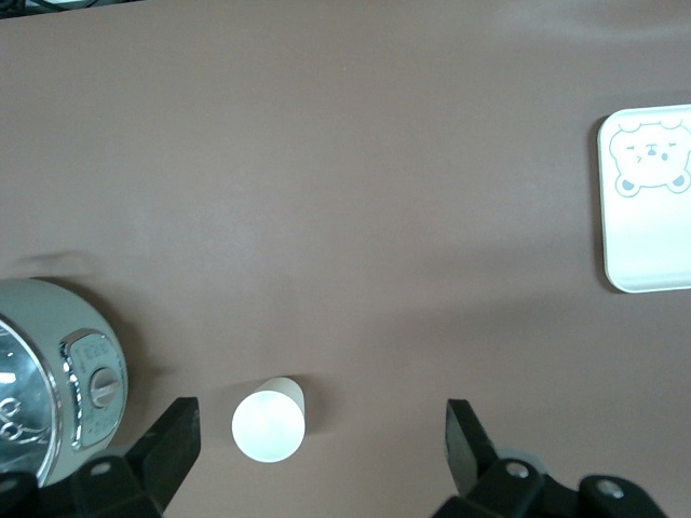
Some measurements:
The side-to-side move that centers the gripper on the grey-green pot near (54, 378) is 265 mm to the left.
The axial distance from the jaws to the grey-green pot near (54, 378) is 217 mm.
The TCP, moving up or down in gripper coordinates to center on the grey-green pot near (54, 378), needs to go 64 mm down.
